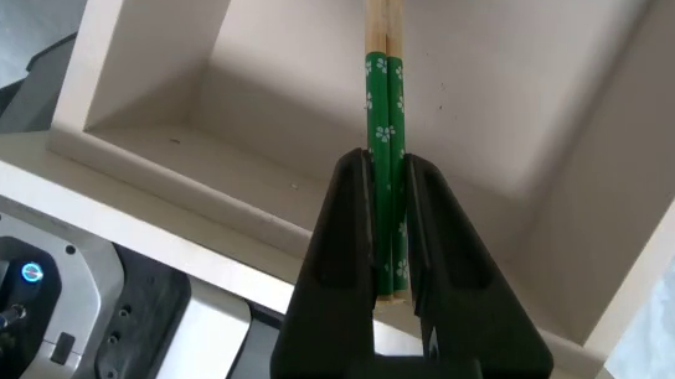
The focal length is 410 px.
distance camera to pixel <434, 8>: 33.7 cm
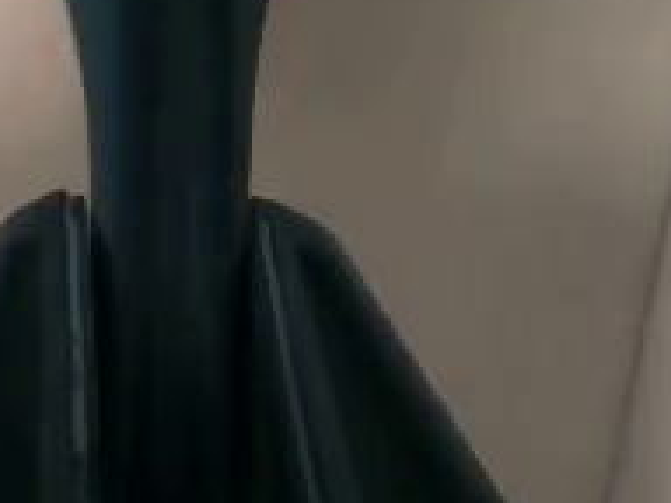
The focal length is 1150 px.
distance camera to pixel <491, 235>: 18.4 cm
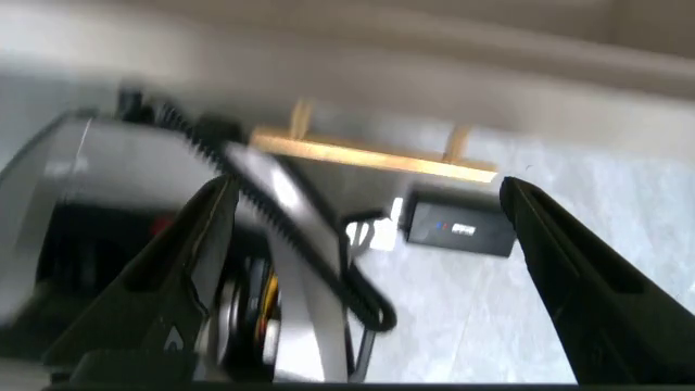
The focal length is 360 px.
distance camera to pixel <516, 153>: 68.8 cm
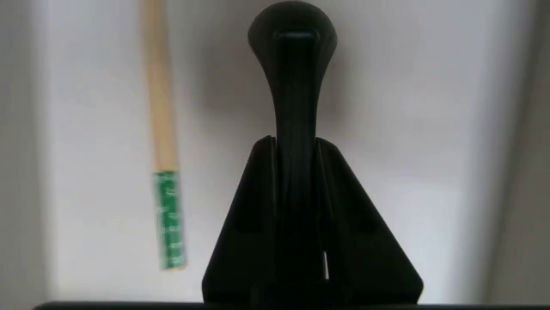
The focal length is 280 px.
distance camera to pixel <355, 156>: 19.5 cm
